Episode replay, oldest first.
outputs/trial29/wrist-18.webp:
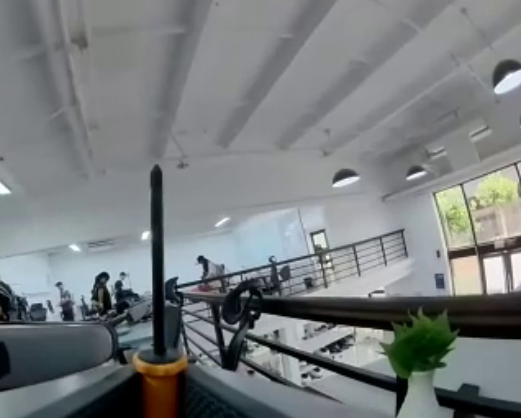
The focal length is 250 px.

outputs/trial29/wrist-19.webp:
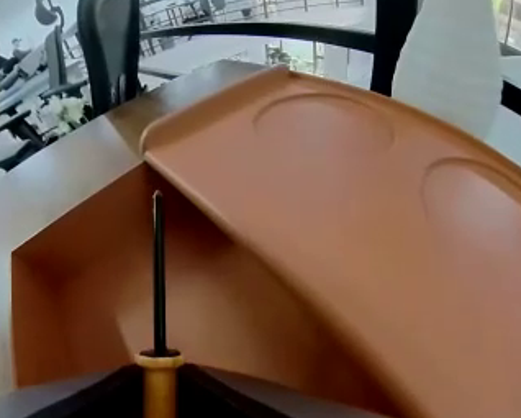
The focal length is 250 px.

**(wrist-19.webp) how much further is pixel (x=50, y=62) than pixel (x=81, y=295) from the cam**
0.78 m

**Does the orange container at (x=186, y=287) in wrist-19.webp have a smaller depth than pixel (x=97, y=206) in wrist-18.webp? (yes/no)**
yes

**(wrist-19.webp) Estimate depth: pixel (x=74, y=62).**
1.21 m

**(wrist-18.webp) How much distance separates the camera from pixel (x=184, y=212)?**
4.67 m

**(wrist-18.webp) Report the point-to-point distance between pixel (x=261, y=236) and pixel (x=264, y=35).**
4.19 m

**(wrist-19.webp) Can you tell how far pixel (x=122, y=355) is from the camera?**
0.11 m

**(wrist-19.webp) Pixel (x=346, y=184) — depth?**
0.12 m

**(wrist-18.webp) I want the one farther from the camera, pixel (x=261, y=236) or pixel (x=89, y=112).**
pixel (x=261, y=236)

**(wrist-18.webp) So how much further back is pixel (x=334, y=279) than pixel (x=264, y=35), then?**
3.28 m

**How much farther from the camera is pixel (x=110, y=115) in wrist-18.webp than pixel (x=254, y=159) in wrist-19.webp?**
2.94 m

